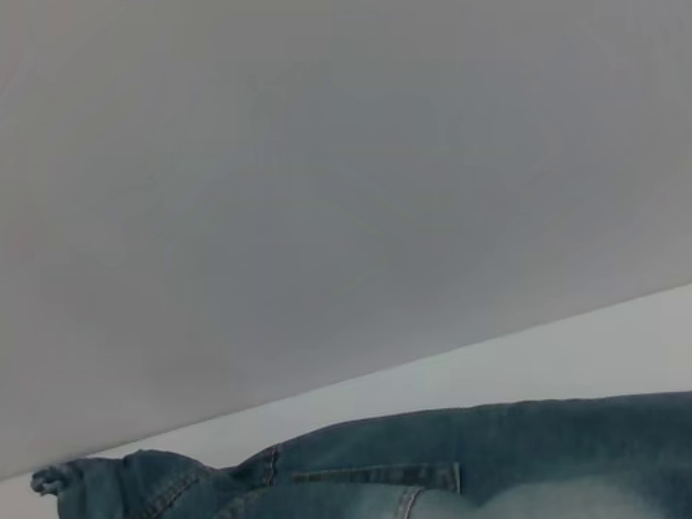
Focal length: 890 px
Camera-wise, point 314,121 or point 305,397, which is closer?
point 314,121
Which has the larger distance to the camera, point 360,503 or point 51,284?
point 51,284
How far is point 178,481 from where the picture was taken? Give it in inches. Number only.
18.6
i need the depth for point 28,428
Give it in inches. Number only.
28.3
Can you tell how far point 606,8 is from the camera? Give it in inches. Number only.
13.9
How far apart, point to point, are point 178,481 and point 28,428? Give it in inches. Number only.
11.6
